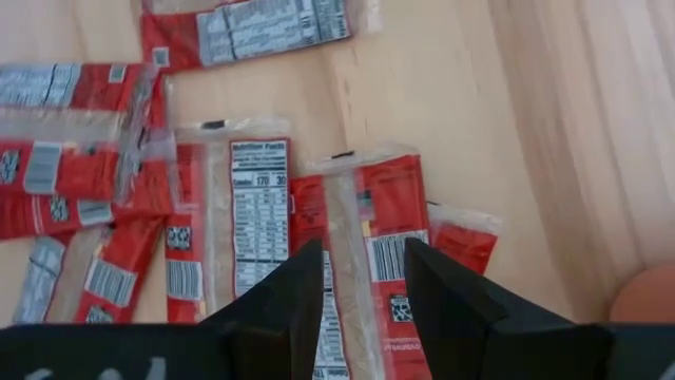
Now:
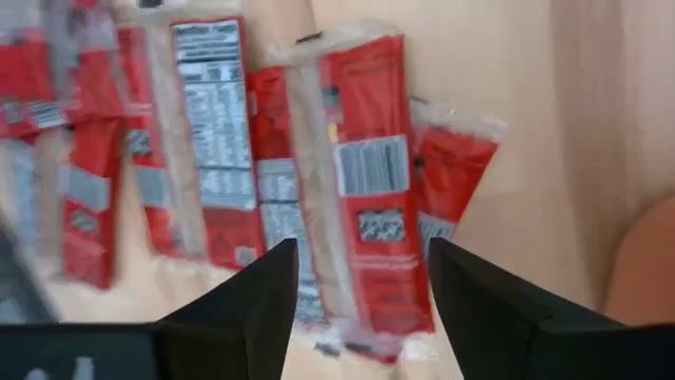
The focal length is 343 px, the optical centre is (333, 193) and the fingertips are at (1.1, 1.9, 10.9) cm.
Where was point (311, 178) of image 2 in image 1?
[345, 268]
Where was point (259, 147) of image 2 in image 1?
[296, 241]
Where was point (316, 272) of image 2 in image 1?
[347, 357]
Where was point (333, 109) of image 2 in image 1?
[366, 209]
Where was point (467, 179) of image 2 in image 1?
[477, 266]
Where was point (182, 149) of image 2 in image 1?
[223, 243]
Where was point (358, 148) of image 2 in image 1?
[388, 241]
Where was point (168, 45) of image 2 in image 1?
[224, 157]
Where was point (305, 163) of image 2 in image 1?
[340, 254]
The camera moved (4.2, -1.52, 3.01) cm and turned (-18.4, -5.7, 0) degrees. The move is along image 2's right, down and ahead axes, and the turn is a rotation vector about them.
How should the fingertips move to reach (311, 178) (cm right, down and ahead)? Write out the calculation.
Match in image 1: (345, 268)
Lens distortion: small
Without the rotation = (345, 268) rotated by (18.4, 5.7, 0) degrees = (379, 157)
Shift in x = 379 - 311 = 68 px
Pixels from centre = 379 - 333 = 46 px
Depth = (focal length * move right - pixels from centre * move ahead) / shift = (343 * 4.2 - 46 * 3.01) / 68 = (1440.6 - 138.46) / 68 = 1302.14 / 68 = 19.1 cm
Right of the camera = (x - centre x) * depth / focal length = (311 - 333) * 19.1 / 343 = -1.2 cm
Down from the camera = (y - centre y) * depth / focal length = (178 - 193) * 19.1 / 343 = -0.8 cm
Offset = (right, down, depth) - fingertips = (-1.2, -0.8, 19.1) - (1.1, 1.9, 10.9) = (-2.3, -2.7, 8.2) cm
Would closing now pinch that exact spot? no
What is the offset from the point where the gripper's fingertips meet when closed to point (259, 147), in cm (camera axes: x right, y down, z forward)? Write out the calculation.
Match in image 1: (296, 241)
Lens distortion: small
Without the rotation = (296, 241) rotated by (18.4, 5.7, 0) degrees = (330, 130)
Shift in x = 330 - 259 = 71 px
Pixels from centre = 330 - 333 = -3 px
Depth = (focal length * move right - pixels from centre * move ahead) / shift = (343 * 4.2 - (-3) * 3.01) / 71 = (1440.6 - (-9.03)) / 71 = 1449.63 / 71 = 20.4 cm
Right of the camera = (x - centre x) * depth / focal length = (259 - 333) * 20.4 / 343 = -4.4 cm
Down from the camera = (y - centre y) * depth / focal length = (147 - 193) * 20.4 / 343 = -2.7 cm
Offset = (right, down, depth) - fingertips = (-4.4, -2.7, 20.4) - (1.1, 1.9, 10.9) = (-5.5, -4.6, 9.5) cm
Would closing now pinch that exact spot? no
